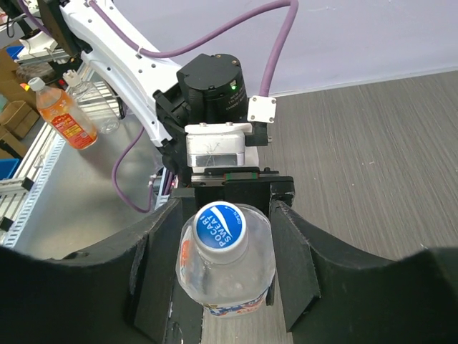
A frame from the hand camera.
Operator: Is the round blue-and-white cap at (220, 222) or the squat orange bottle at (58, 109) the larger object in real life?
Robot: squat orange bottle
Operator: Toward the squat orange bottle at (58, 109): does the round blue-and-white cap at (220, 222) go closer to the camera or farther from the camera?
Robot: farther
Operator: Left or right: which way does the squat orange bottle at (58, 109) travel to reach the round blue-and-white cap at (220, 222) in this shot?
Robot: right
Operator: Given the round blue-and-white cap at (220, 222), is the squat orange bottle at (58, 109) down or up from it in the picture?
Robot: up
